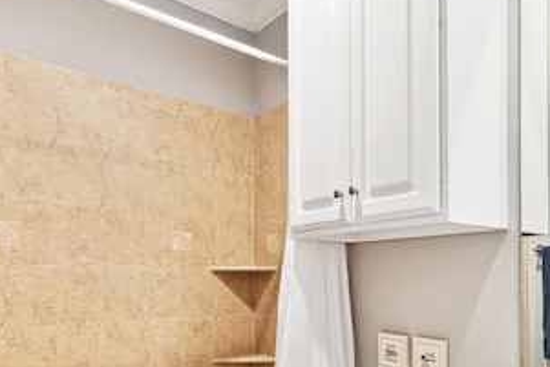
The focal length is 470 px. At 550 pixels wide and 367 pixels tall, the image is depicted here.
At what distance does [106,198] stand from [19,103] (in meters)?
0.45

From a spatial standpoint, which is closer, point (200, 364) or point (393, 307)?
point (393, 307)

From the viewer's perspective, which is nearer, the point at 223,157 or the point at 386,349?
the point at 386,349

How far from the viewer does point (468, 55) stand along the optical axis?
1189 mm

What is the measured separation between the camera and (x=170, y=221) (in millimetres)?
2384

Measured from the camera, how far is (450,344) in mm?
1341

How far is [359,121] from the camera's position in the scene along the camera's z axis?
4.40 ft

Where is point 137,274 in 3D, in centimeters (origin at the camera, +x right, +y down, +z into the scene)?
(-57, 42, 226)

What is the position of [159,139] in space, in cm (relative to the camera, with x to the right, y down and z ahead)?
(-49, -18, 242)

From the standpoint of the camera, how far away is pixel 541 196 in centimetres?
116

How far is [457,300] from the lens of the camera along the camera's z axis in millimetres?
1338

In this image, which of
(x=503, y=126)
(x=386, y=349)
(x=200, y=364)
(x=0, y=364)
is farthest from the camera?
(x=200, y=364)

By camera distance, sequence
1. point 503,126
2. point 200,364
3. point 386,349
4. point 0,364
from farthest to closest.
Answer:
1. point 200,364
2. point 0,364
3. point 386,349
4. point 503,126

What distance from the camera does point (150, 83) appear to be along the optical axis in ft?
8.14

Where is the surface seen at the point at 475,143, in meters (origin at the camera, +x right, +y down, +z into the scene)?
(0.53, -0.11, 1.17)

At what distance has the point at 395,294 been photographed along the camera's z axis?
1573 millimetres

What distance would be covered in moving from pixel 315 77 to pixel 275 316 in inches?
52.3

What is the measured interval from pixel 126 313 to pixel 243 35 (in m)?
1.56

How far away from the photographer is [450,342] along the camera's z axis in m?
1.34

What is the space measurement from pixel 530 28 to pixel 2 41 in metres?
1.96

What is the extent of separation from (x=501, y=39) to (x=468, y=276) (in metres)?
0.70

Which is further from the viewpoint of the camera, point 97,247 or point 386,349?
point 97,247

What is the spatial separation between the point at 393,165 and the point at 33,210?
4.99 ft
